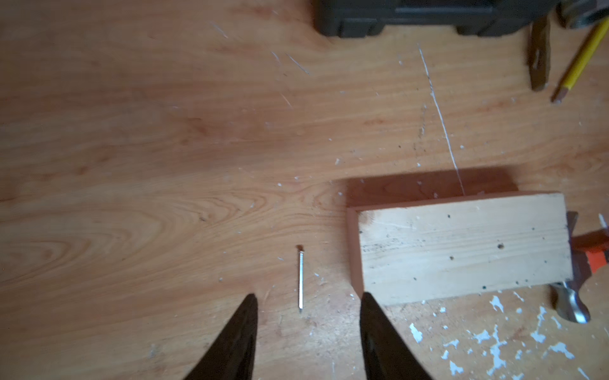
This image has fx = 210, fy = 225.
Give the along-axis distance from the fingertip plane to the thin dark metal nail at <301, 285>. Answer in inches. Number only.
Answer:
3.4
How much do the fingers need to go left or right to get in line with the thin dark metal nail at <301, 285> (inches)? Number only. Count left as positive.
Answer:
0.3
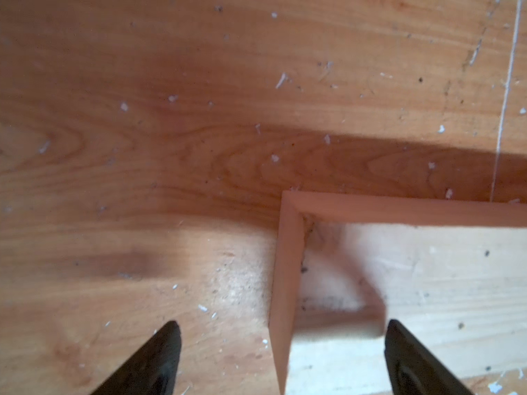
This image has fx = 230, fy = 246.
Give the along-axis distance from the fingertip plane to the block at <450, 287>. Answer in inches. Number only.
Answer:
0.5
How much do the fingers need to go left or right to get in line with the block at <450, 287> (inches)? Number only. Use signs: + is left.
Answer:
-2.8
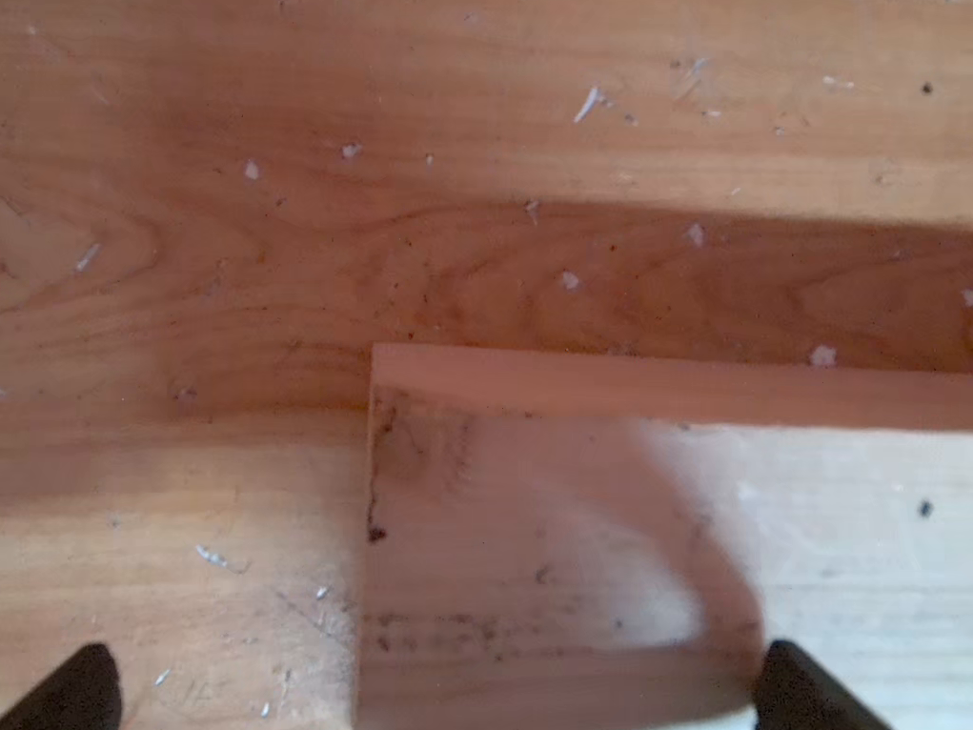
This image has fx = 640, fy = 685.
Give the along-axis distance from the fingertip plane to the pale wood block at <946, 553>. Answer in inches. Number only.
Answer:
0.3
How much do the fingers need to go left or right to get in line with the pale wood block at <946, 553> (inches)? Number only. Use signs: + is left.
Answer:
-2.9
